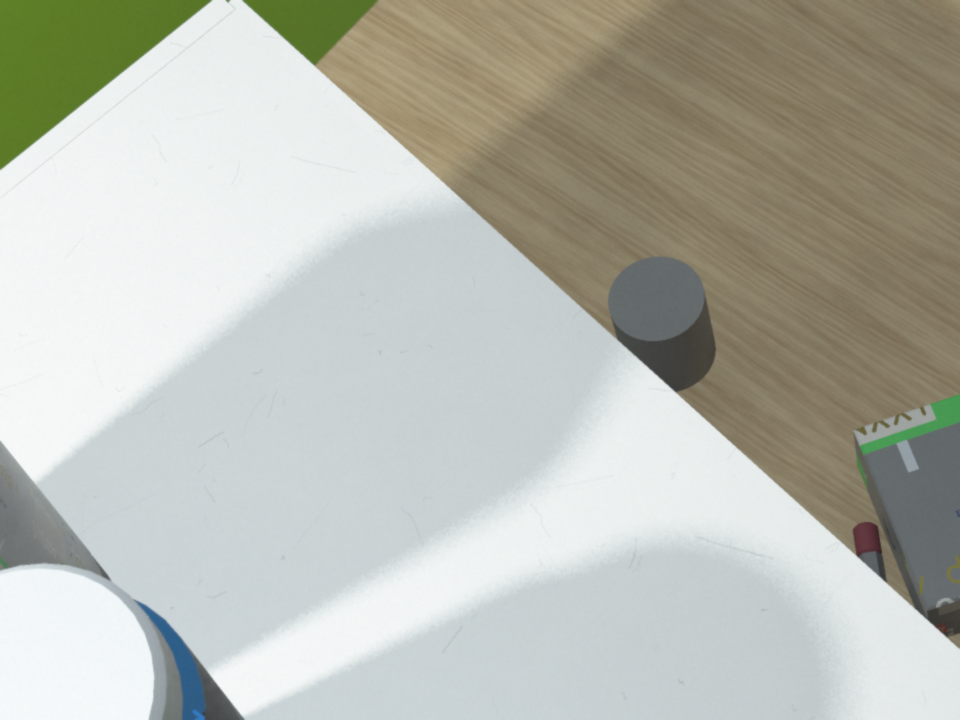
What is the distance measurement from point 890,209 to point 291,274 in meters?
0.323

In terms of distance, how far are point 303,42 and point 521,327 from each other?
96.9 cm

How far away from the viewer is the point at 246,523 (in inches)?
24.97

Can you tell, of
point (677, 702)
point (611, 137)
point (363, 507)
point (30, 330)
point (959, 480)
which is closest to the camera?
point (677, 702)

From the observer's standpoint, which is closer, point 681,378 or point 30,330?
point 30,330

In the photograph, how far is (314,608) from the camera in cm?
61.9

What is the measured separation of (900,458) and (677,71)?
0.206 metres

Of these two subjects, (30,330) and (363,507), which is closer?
(363,507)

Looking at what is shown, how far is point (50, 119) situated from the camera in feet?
4.702

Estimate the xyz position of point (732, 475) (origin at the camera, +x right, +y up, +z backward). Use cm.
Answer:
(6.4, -2.9, -61.5)

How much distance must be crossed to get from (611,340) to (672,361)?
0.780ft

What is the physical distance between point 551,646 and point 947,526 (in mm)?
257

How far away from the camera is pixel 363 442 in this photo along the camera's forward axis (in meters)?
0.639

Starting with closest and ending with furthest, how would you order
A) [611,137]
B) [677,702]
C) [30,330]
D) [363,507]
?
[677,702] → [363,507] → [30,330] → [611,137]

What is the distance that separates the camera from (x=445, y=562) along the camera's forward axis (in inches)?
24.35

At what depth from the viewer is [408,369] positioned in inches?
25.48

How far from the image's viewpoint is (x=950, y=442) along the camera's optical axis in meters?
0.832

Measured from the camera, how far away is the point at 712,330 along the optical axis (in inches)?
35.11

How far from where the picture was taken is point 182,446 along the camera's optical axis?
2.128 feet

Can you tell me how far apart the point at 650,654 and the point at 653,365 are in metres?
0.291

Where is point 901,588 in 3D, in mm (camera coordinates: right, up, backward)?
(145, -79, -843)

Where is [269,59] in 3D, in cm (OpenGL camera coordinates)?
(-6.1, 8.7, -70.4)

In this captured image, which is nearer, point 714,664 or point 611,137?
point 714,664
